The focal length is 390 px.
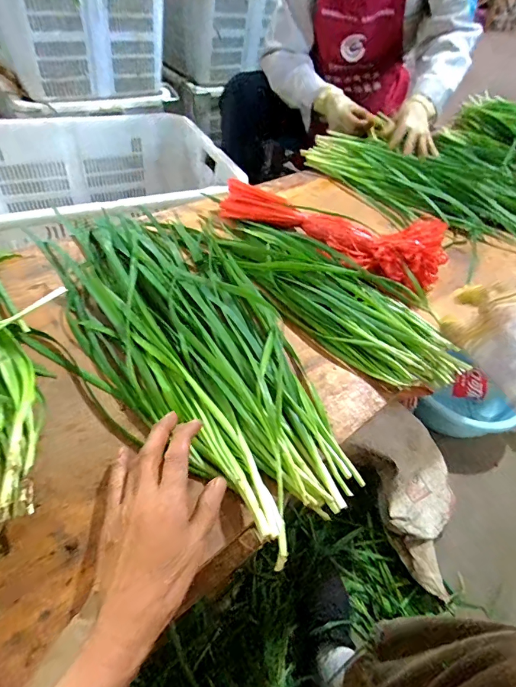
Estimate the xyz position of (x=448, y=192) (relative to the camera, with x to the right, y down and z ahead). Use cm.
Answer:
(34.9, -27.7, 71.5)

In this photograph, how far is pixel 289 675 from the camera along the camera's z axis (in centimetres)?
57.9

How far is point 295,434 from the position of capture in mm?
376

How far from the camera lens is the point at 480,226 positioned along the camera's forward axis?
683 mm

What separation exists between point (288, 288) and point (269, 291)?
0.084 feet

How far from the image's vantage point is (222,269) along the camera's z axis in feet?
1.725

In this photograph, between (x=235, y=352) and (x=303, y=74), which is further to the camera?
(x=303, y=74)

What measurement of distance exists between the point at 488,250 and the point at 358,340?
0.373 meters

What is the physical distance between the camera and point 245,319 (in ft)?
1.515

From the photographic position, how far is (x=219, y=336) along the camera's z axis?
430mm

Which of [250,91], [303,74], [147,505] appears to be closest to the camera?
[147,505]

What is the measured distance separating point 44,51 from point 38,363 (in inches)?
38.72

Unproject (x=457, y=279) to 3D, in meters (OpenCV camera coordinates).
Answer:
(0.307, -0.098, 0.601)

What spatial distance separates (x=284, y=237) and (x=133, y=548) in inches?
17.82

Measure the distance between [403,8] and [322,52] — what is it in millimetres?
199

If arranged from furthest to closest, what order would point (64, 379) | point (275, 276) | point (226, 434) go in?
1. point (275, 276)
2. point (64, 379)
3. point (226, 434)

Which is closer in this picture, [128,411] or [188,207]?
[128,411]

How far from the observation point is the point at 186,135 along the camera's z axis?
3.650 feet

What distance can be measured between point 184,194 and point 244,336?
0.590m

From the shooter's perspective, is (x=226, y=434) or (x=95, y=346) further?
(x=95, y=346)

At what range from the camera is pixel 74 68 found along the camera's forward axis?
40.41 inches

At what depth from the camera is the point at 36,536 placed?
29.7cm

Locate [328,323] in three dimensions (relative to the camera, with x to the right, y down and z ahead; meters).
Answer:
(0.087, -0.025, 0.480)
